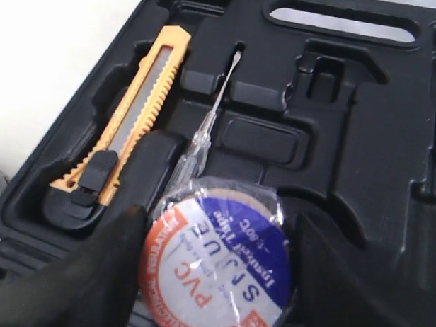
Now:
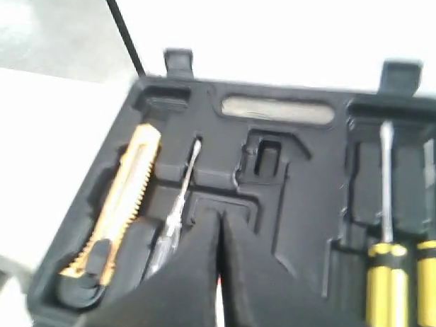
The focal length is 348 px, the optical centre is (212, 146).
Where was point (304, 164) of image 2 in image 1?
[377, 89]
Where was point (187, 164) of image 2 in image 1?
[224, 75]
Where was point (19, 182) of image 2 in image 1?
[5, 78]
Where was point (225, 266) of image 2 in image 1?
on the gripper
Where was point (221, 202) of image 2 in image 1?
[262, 127]
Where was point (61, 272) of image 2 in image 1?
[51, 183]
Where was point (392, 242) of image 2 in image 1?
out of view
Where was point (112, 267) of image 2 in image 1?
[114, 185]
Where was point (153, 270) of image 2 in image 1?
[171, 191]
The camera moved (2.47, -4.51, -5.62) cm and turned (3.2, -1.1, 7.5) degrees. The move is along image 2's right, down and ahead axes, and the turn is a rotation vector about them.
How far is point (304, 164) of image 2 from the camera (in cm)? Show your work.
Same point in image 1: (377, 89)
Lens distortion: small
Corrected for the turn = (377, 89) rotated by (-3.2, 1.1, -7.5) degrees = (376, 87)
Disparity in y = 87 - 164 = -77 px
Pixels from centre = 87 - 146 = -59 px
Depth = (focal length * move down - pixels from centre * move ahead) / disparity = (348 * (-4.51) - (-59) * (-5.62)) / (-77) = (-1569.48 - 331.58) / (-77) = -1901.06 / (-77) = 24.7 cm
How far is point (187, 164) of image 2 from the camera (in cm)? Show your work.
Same point in image 1: (224, 75)
Lens distortion: small
Corrected for the turn = (224, 75) rotated by (-3.2, 1.1, -7.5) degrees = (223, 94)
Disparity in y = 94 - 164 = -70 px
Pixels from centre = 94 - 146 = -52 px
Depth = (focal length * move down - pixels from centre * move ahead) / disparity = (348 * (-4.51) - (-52) * (-5.62)) / (-70) = (-1569.48 - 292.24) / (-70) = -1861.72 / (-70) = 26.6 cm
